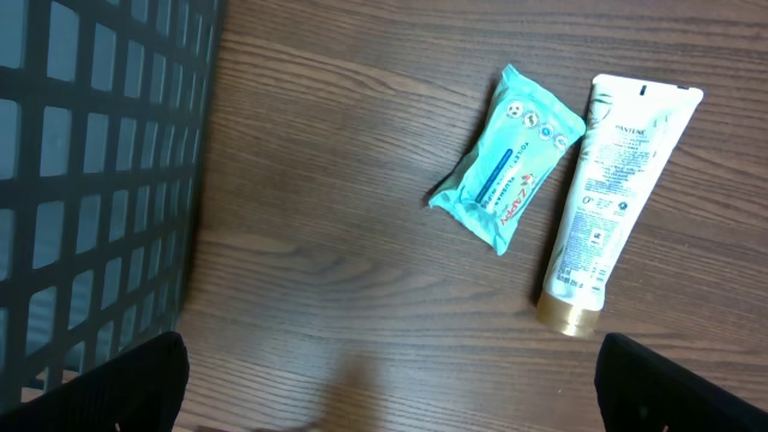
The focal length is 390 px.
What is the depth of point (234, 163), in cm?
33.8
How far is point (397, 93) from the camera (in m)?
0.328
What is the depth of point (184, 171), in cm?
27.6
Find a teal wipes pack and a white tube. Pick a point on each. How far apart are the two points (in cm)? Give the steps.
Teal wipes pack: pixel (534, 127), depth ≈ 30.3 cm
White tube: pixel (641, 109), depth ≈ 31.7 cm
Difference across the image ≈ 9.5 cm
Depth difference = 31.7 - 30.3 = 1.4 cm
Total distance = √(difference across the image² + depth difference²) = √(9.5² + 1.4²) = 9.6 cm
